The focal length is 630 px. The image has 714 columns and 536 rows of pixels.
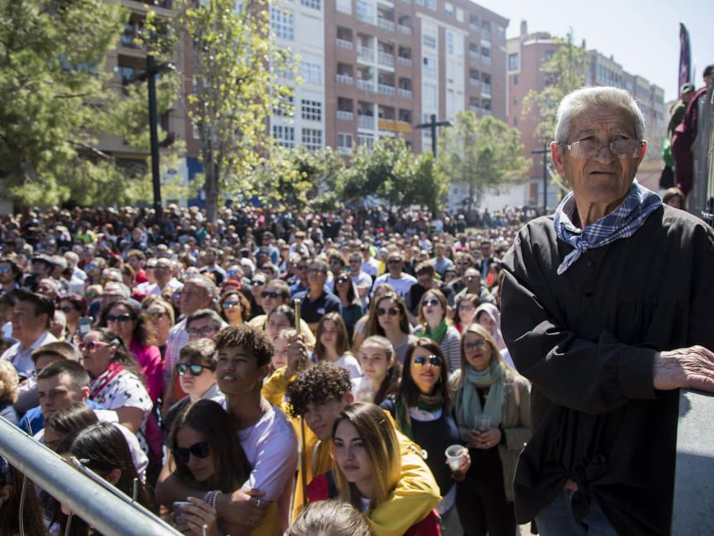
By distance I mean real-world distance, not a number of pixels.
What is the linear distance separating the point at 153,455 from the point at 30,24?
11304 millimetres

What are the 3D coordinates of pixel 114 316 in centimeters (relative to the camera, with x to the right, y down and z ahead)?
(-224, 44, 585)

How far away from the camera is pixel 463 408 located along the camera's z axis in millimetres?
4472

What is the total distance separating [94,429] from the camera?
305 cm

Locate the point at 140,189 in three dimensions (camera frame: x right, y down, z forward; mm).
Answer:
(-5930, -2145, 17270)

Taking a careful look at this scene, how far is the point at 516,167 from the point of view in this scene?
5233cm

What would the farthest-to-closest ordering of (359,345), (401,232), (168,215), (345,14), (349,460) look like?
1. (345,14)
2. (401,232)
3. (168,215)
4. (359,345)
5. (349,460)

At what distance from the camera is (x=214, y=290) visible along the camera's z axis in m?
6.87

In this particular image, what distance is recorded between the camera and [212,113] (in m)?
19.5

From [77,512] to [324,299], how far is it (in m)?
6.60

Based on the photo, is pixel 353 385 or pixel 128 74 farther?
pixel 128 74

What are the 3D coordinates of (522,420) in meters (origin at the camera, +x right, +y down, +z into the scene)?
(1.15, 1.06, 4.38)

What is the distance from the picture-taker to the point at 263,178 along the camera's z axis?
22.8m

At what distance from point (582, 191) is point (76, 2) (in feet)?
48.2

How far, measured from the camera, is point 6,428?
1.54m

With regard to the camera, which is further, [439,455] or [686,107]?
[686,107]

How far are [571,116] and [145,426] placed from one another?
350cm

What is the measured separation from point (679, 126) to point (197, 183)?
2167 centimetres

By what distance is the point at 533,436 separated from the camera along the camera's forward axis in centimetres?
187

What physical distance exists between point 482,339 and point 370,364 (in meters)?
0.88

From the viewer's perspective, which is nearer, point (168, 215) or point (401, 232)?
point (168, 215)

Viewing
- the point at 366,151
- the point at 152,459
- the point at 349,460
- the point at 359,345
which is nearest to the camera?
the point at 349,460

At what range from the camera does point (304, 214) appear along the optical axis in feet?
92.4
